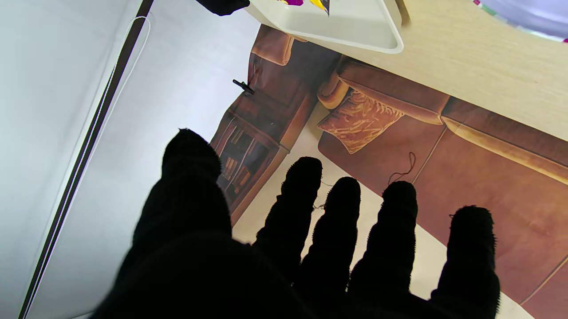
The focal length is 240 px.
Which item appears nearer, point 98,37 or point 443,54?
point 443,54

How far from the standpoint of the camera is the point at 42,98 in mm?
774

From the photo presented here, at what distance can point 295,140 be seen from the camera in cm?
96.0

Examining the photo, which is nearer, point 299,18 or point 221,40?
point 299,18

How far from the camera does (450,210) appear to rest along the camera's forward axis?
2.130ft

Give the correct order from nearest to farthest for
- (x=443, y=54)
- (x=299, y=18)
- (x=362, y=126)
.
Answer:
(x=443, y=54) → (x=299, y=18) → (x=362, y=126)

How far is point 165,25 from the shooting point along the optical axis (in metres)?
0.88

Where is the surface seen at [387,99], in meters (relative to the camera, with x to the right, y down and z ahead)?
(0.310, -0.197, 0.781)

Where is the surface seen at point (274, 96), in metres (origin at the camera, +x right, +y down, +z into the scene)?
(-0.065, -0.249, 0.942)

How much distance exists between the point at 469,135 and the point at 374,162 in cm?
27.4

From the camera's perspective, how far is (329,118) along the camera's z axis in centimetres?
90.2

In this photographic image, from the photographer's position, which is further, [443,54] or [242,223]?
[242,223]

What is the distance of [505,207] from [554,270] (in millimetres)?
148

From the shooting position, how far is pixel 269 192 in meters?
1.12

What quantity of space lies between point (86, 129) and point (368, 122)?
40.63 inches

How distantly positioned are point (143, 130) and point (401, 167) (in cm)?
101.8

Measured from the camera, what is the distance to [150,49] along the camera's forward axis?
2.918 ft

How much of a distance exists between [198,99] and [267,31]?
418 mm

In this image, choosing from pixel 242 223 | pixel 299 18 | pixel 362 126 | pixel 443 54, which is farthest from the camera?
pixel 242 223

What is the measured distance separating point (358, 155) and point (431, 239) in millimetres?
345

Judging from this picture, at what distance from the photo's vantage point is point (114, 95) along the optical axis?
893mm

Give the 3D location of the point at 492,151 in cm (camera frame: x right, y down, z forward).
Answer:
(50.4, -2.2, 60.0)

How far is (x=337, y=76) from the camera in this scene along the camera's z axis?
0.87 m
